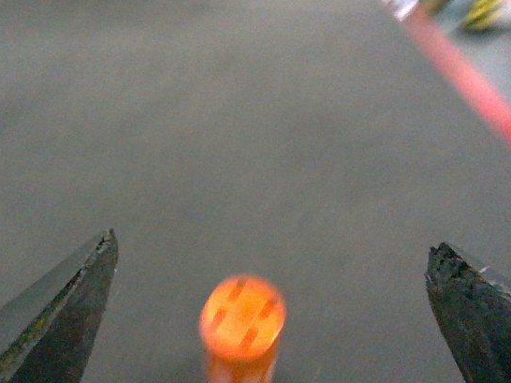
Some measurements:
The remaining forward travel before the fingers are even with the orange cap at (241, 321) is 5.3 cm.
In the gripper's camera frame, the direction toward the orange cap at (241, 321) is down.
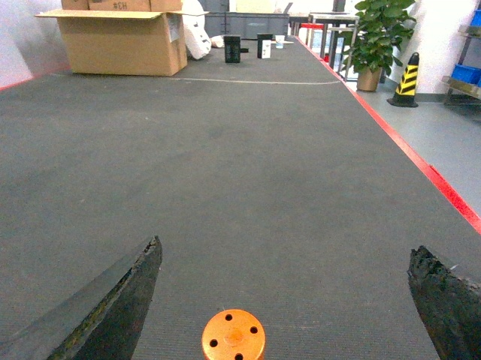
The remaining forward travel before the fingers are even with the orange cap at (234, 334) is 5.8 cm.
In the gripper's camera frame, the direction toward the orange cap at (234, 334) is down.
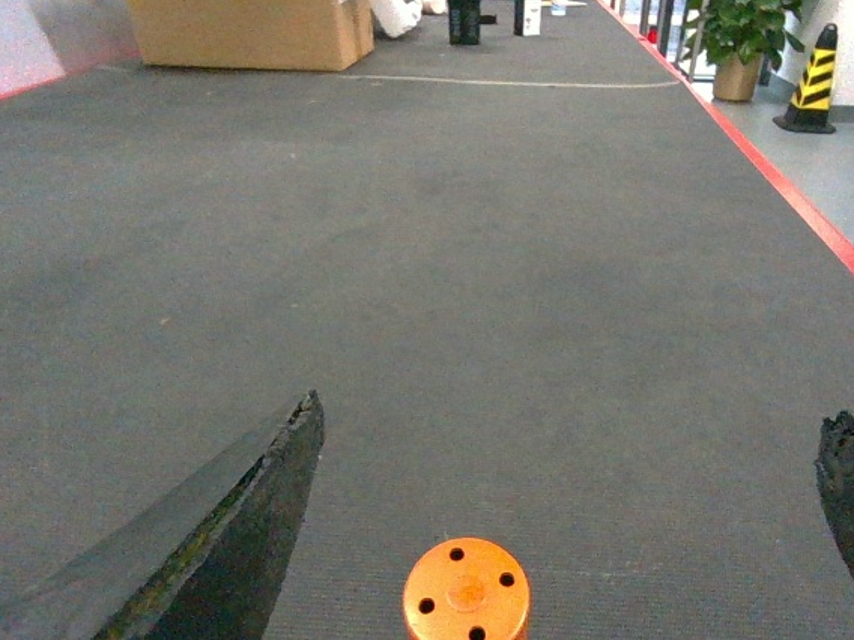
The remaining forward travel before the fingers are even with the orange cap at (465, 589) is 6.1 cm.
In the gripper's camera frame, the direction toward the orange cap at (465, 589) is down.
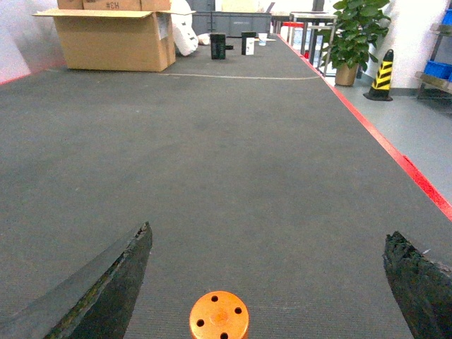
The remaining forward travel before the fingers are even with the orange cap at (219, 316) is 5.6 cm.
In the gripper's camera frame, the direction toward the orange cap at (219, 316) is down.
